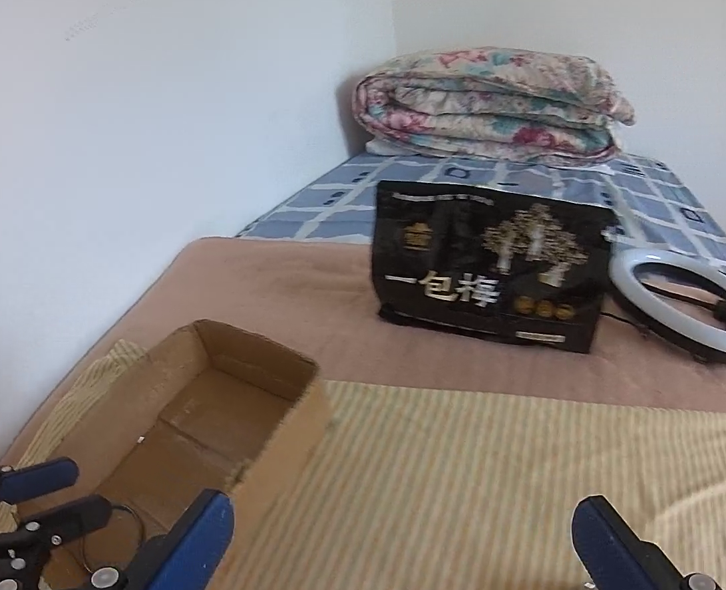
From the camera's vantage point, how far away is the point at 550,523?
228 mm

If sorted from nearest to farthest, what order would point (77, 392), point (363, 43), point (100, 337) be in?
1. point (77, 392)
2. point (100, 337)
3. point (363, 43)

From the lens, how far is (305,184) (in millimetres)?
1012

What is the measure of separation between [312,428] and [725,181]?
172.5 cm

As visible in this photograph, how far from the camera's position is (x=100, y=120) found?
46.0 centimetres

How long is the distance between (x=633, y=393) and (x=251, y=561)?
0.360 meters

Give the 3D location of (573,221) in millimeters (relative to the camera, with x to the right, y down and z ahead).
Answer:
(187, -75, 335)

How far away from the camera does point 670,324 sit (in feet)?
1.141

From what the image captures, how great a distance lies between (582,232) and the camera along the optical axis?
1.099 feet

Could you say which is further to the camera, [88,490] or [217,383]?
[217,383]

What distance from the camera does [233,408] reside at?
35.2 cm

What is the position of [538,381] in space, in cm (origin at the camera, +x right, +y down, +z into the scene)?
(16.1, 7.6, 34.7)

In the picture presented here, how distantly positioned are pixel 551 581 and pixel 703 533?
0.436 feet

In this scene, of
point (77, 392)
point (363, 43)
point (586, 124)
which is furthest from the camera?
point (363, 43)

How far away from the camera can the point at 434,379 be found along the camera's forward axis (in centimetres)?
36.4

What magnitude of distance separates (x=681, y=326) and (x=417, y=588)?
369 mm

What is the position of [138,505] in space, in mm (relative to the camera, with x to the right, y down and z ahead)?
(-193, 163, 272)

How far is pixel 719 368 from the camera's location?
0.319m

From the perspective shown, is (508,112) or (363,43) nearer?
(508,112)

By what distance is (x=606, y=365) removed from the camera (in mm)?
352

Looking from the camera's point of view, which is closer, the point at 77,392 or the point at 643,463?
the point at 643,463

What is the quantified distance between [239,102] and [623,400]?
2.626ft

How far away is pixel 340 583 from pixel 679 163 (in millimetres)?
1684
